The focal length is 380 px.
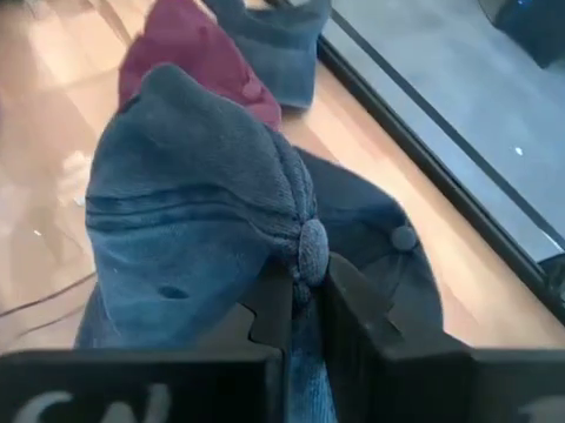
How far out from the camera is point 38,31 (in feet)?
1.506

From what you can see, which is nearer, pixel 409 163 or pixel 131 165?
pixel 131 165

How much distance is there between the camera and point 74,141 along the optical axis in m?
0.410

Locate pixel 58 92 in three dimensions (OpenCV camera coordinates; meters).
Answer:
(-0.257, -0.137, 0.430)

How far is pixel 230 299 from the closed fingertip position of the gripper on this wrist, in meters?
0.031

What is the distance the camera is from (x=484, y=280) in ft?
1.590

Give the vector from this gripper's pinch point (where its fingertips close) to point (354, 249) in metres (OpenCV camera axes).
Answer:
(0.042, 0.008, 0.158)

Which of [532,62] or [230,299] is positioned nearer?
[230,299]

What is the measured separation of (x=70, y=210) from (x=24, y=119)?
4.86 inches

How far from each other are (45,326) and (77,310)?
27 millimetres

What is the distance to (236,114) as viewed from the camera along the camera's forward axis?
0.125m

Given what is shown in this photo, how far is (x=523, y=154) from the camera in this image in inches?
76.29

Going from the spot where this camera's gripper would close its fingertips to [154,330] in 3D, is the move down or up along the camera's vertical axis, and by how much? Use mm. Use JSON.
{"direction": "down", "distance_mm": 24}

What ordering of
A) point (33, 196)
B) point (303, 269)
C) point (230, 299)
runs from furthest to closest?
1. point (33, 196)
2. point (230, 299)
3. point (303, 269)

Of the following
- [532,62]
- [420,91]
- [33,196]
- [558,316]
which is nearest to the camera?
[33,196]

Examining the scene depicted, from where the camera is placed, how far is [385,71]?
1967 mm

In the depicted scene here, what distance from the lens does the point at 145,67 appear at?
0.322 metres

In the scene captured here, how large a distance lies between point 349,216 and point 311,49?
1.135ft

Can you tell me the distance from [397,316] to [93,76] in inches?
19.34

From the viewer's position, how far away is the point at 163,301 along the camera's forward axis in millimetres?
134

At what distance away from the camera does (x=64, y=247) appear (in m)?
0.359

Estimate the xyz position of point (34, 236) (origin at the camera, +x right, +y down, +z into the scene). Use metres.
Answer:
(-0.235, 0.024, 0.356)

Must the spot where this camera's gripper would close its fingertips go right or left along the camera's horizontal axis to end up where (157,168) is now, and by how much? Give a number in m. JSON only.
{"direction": "left", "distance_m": 0.049}

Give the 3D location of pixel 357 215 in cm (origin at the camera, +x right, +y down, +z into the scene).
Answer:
(5.0, 0.3, 26.3)

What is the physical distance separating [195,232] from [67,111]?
0.386 metres

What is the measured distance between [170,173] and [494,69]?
2549mm

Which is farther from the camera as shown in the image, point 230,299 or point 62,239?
point 62,239
